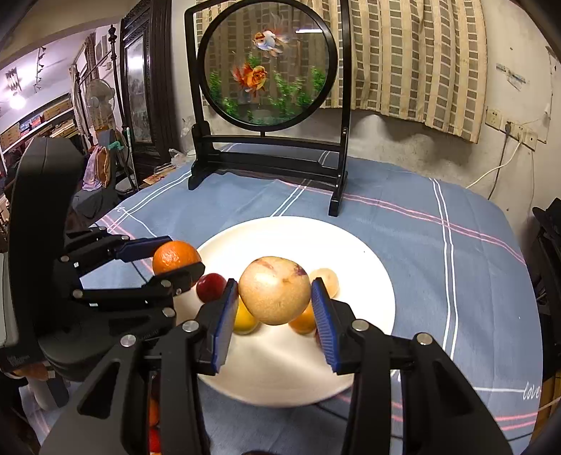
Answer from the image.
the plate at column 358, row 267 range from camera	27 centimetres
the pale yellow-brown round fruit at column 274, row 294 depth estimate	11 centimetres
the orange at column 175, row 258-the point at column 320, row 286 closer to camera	the point at column 320, row 286
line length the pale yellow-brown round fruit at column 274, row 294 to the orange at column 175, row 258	10 centimetres
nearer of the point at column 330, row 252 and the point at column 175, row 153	the point at column 330, row 252
